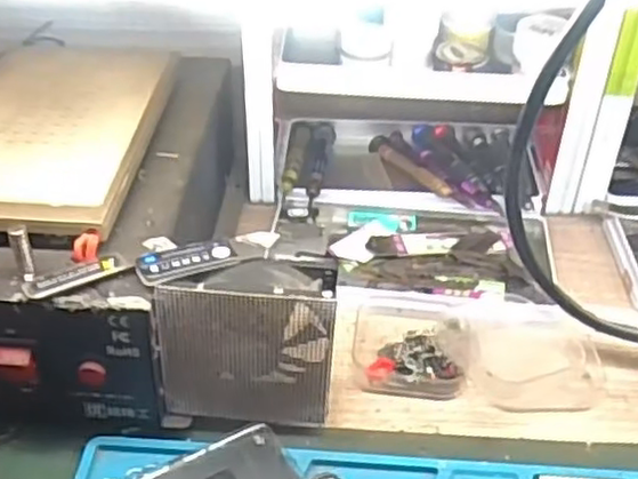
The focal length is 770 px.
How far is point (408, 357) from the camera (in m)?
0.416
